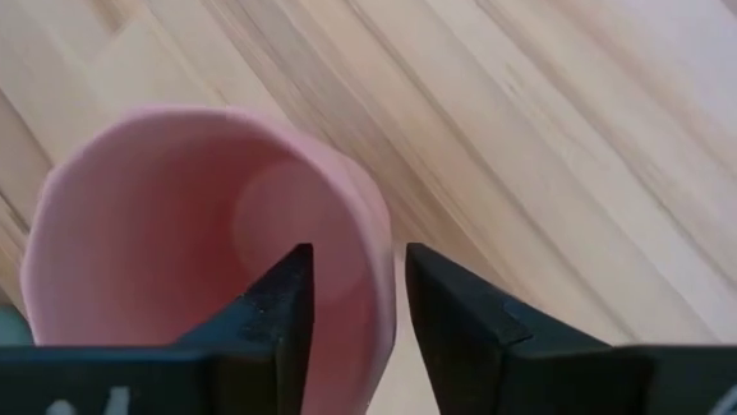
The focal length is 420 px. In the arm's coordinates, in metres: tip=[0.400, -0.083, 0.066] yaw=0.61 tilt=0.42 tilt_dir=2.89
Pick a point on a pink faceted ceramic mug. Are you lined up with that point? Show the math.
Pink faceted ceramic mug: at (202, 187)
Going straight down, the gripper lands at: (397, 225)
Offset right in the image: about -0.061 m
Offset up in the image: about 0.017 m
Image right, in the arm's axes = (cos(yaw), sin(yaw)) = (cos(0.61), sin(0.61)) = (0.820, 0.573)
Image up, in the arm's axes = (-sin(yaw), cos(yaw)) = (-0.573, 0.820)
Move = offset right * image right + offset up * image up = -0.061 * (0.820, 0.573) + 0.017 * (-0.573, 0.820) = (-0.060, -0.021) m
Target = tip + move = (0.400, -0.083) + (-0.060, -0.021) = (0.340, -0.104) m
Distance to move = sqrt((-0.060)^2 + (-0.021)^2) = 0.064 m
Lined up (within 0.02 m)? 0.064 >= 0.02, so no
